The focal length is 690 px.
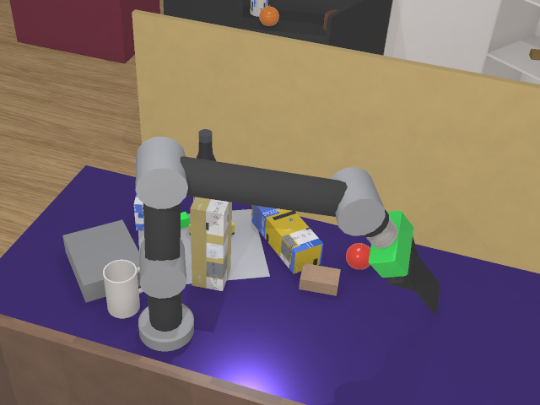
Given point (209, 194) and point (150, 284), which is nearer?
point (209, 194)

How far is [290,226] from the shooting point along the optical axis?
1.539m

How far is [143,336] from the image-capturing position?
132.4 centimetres

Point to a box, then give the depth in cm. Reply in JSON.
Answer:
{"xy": [319, 279], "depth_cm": 145.8}

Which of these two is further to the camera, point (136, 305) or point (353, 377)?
point (136, 305)

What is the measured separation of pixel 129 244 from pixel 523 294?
2.835 ft

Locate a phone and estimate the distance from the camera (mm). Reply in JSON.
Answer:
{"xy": [423, 282], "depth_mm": 1381}

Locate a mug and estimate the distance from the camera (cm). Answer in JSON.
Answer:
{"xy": [124, 292], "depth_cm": 134.4}

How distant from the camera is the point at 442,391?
4.232 feet

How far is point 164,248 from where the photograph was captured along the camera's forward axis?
1.189m

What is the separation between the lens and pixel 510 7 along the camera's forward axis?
8.405ft

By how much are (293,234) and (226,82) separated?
587 mm

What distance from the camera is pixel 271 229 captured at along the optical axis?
1.553 meters

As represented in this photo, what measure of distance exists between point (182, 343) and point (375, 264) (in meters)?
0.402

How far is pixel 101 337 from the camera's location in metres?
1.348

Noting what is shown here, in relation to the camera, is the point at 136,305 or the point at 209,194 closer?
the point at 209,194

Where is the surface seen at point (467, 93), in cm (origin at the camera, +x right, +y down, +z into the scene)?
(49.1, -27.2, 171.3)

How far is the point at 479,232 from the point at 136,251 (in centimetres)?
100.2

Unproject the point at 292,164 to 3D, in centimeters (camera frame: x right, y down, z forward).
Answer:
(6.5, -11.2, 200.5)

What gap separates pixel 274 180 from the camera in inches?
44.71
